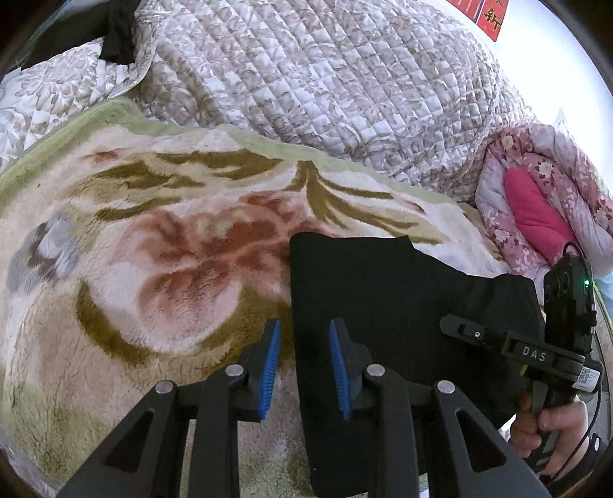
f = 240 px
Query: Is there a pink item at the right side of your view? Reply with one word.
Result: Yes
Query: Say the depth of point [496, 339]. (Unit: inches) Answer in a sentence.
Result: The camera sees point [496, 339] at a depth of 5.2 inches.
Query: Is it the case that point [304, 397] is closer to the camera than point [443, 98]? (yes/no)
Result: yes
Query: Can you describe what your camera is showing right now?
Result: My black gripper with blue-lined fingers is over a black piece of fabric on a flowery blanket, with quilted bedding behind it and a person's hand holding another black device at the right.
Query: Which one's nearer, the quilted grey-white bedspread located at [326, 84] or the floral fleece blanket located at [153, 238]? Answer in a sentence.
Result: For the quilted grey-white bedspread located at [326, 84] versus the floral fleece blanket located at [153, 238], closer to the camera is the floral fleece blanket.
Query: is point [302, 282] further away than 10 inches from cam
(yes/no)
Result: no
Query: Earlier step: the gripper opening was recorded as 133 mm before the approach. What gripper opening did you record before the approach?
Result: 133 mm
